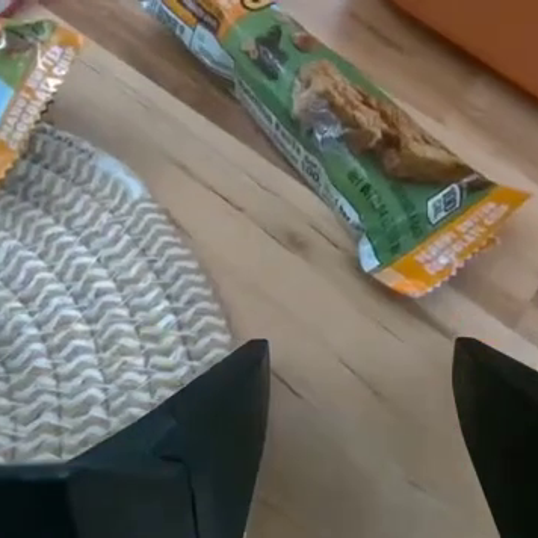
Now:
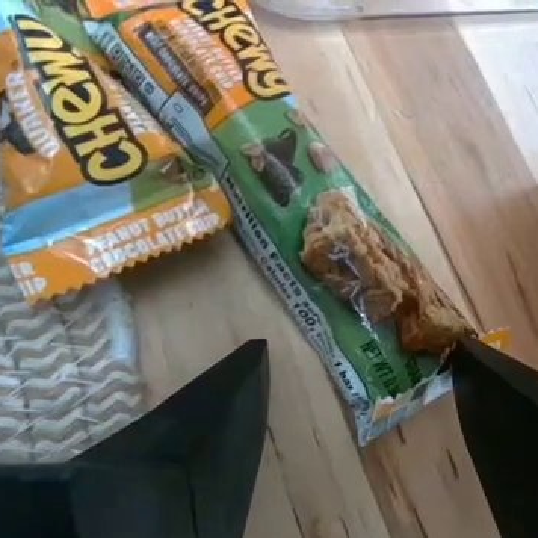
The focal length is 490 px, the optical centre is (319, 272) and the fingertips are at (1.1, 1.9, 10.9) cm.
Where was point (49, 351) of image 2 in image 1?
[86, 210]
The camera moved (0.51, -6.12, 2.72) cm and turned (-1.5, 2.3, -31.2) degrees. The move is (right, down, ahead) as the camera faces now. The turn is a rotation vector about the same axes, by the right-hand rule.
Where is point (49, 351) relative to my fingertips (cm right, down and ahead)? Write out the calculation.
Same point in image 1: (86, 210)
Lens distortion: small
With the camera's turn undone = (86, 210) rotated by (1.5, -2.3, 31.2) degrees = (132, 76)
Shift in y = 76 − 351 = -275 px
Pixels from centre = 76 − 272 = -196 px
Depth = (focal length × move down − pixels from centre × move ahead) / shift = (490 × (-6.12) − (-196) × 2.72) / (-275) = (-2998.8 − (-533.12)) / (-275) = -2465.68 / (-275) = 9.0 cm
Right of the camera = (x − centre x) × depth / focal length = (49 − 319) × 9.0 / 490 = -5.0 cm
Down from the camera = (y − centre y) × depth / focal length = (351 − 272) × 9.0 / 490 = 1.5 cm
Offset = (right, down, depth) − fingertips = (-5.0, 1.5, 9.0) − (1.1, 1.9, 10.9) = (-6.1, -0.4, -1.9) cm
Between the fingers? no
